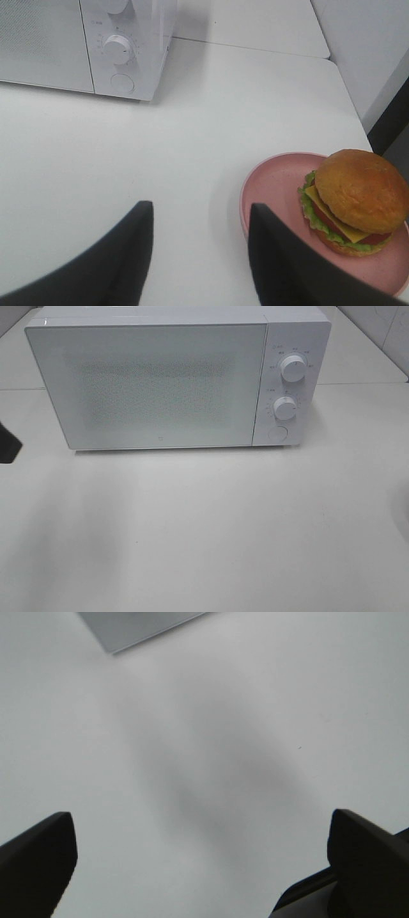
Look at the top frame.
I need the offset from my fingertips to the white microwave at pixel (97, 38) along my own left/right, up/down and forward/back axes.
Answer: 0.14 m to the left / 0.05 m up / 0.36 m forward
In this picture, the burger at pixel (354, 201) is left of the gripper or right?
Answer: Right
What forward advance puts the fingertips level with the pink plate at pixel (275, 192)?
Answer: About 0.27 m
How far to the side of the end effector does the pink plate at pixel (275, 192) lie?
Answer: 0.10 m to the right
